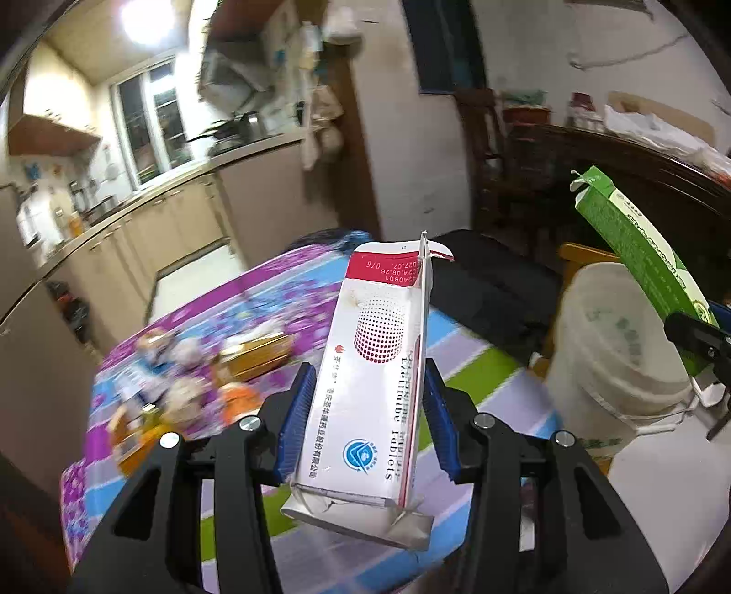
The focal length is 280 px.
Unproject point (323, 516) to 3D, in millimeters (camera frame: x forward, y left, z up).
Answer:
(68, 14, -67)

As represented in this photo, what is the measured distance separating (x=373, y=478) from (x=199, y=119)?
3.323m

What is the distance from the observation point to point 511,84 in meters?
1.232

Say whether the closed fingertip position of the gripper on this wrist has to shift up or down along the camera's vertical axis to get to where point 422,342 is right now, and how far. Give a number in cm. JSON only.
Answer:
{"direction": "up", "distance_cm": 1.9}

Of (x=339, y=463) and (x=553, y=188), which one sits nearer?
(x=339, y=463)

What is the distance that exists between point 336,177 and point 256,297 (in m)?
0.964

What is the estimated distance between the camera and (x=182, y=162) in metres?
2.256

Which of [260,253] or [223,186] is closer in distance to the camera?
[223,186]

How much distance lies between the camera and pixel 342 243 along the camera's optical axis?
3.393 feet

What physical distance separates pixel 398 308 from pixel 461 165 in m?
1.551

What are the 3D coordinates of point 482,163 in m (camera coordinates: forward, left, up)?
(1.390, -0.662, 0.808)

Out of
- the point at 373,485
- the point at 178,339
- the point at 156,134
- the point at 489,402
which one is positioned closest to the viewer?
the point at 373,485

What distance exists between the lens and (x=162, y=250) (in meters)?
2.103

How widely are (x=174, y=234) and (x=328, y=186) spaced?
1.825 metres

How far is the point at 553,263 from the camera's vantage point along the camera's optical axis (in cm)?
128.3

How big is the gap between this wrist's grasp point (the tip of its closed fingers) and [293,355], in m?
0.228

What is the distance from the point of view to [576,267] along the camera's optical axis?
16.01 inches

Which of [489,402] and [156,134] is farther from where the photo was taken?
[156,134]

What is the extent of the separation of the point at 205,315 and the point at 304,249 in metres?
0.256

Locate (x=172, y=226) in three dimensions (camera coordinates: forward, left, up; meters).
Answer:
(2.071, 1.825, 0.706)

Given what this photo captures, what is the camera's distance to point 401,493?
7.4 cm

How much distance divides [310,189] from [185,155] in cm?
221.7

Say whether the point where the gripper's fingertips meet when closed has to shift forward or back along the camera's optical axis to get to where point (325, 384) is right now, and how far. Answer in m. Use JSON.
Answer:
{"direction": "back", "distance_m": 0.027}

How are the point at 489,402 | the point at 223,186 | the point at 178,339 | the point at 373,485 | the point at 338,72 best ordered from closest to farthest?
1. the point at 373,485
2. the point at 489,402
3. the point at 178,339
4. the point at 338,72
5. the point at 223,186

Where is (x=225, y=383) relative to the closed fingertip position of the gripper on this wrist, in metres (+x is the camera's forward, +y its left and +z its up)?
(0.164, 0.171, -0.062)

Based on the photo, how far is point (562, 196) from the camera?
4.263 feet

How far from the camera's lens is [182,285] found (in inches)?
74.45
